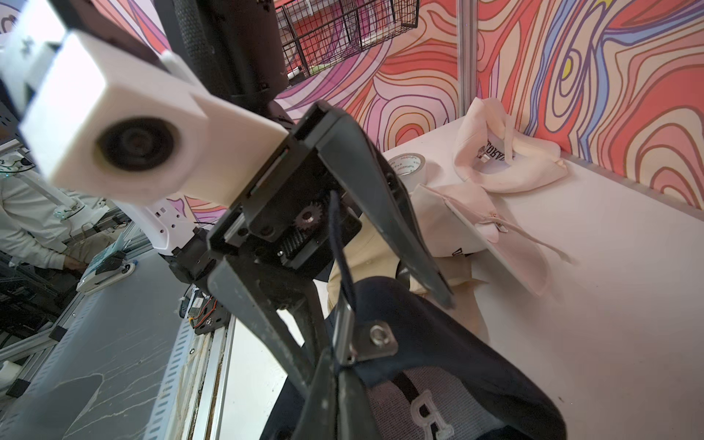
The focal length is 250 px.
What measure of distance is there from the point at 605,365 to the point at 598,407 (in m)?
0.04

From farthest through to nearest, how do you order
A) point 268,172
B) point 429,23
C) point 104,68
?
1. point 429,23
2. point 268,172
3. point 104,68

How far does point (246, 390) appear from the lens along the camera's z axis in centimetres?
37.5

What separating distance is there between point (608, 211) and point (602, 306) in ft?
0.55

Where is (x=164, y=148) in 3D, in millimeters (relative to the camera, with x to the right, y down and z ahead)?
(-61, -23, 85)

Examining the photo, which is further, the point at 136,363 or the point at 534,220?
the point at 136,363

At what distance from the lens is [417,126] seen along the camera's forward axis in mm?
775

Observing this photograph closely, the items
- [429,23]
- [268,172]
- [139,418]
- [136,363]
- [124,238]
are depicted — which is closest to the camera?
[268,172]

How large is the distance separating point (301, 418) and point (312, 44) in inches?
25.39

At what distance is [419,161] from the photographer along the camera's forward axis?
56.5 cm

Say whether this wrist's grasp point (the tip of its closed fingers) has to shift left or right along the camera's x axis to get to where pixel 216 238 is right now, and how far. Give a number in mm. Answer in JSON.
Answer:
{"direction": "left", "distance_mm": 72}

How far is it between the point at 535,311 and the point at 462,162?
0.28 meters

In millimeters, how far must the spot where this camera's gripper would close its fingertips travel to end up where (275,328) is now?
31

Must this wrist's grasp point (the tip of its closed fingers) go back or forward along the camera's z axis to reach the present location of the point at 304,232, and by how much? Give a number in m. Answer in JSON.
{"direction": "forward", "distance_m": 0.056}

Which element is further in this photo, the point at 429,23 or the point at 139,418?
the point at 429,23

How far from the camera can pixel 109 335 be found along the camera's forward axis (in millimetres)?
565

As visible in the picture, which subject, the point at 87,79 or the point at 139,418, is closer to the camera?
the point at 87,79

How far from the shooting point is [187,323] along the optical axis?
1.673 ft

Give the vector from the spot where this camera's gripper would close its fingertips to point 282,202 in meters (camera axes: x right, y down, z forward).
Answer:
(-0.032, -0.059, 0.039)

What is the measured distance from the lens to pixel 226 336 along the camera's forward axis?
1.522 feet

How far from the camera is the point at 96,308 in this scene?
0.66 m

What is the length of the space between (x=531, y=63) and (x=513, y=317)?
0.52m

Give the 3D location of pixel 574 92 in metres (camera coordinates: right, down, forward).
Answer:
(0.448, -0.227, 0.471)

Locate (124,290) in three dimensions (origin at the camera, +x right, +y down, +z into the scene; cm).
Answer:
(-59.4, 18.3, 67.6)

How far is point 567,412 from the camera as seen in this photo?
9.86 inches

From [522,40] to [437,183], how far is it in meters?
0.34

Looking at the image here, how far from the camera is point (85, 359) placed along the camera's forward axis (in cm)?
53.7
